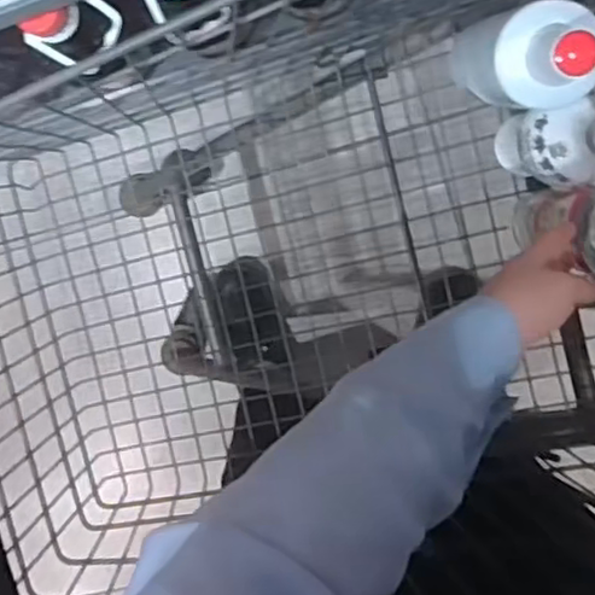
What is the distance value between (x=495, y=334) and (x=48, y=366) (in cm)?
41.0

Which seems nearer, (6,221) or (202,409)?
(6,221)

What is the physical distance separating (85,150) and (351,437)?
453 millimetres

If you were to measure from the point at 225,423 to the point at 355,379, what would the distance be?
13.99 inches

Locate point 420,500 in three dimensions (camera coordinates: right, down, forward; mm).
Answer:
(60, 101, 398)

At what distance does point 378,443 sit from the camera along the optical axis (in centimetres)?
38.9

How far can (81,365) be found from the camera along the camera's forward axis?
2.382 feet

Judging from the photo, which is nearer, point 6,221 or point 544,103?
point 544,103

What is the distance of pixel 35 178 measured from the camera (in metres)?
0.701

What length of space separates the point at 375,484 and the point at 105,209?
0.445 metres

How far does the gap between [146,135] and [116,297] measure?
0.160 metres

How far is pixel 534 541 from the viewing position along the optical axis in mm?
586

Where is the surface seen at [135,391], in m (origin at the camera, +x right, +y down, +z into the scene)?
(-0.162, 0.091, 0.747)

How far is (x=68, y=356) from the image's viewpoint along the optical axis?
2.354 feet

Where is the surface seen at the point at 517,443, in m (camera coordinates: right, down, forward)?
(0.201, 0.133, 0.739)

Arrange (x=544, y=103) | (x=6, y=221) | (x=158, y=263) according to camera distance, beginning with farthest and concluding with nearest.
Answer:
1. (x=158, y=263)
2. (x=6, y=221)
3. (x=544, y=103)

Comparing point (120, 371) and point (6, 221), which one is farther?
point (120, 371)

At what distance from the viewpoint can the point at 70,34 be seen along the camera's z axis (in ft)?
2.594

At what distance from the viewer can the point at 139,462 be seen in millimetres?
751

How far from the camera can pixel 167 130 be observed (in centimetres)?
70.4

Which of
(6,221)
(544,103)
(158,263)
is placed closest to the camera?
(544,103)

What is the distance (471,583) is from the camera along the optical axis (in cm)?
54.3
